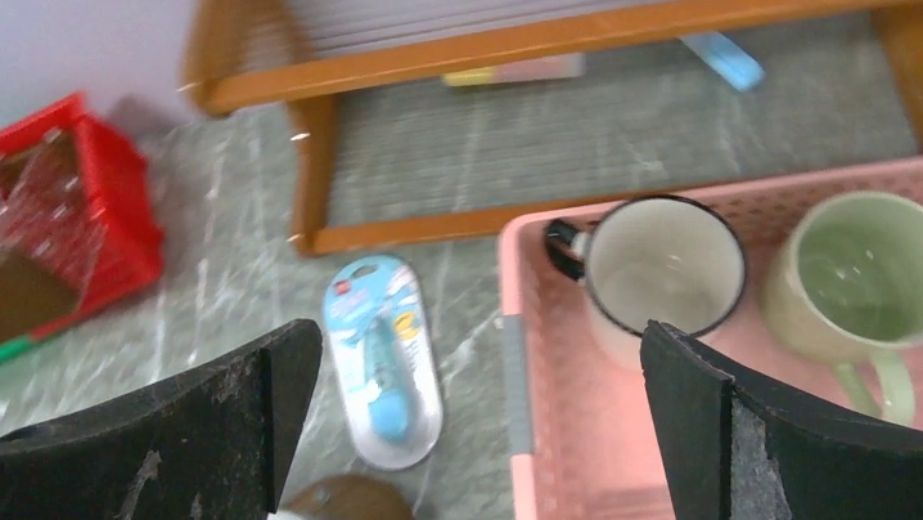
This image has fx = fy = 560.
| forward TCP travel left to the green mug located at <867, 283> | 0.147m |
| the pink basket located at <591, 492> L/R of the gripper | right |
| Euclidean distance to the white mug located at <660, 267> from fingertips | 0.223m |
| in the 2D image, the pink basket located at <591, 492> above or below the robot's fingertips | below |
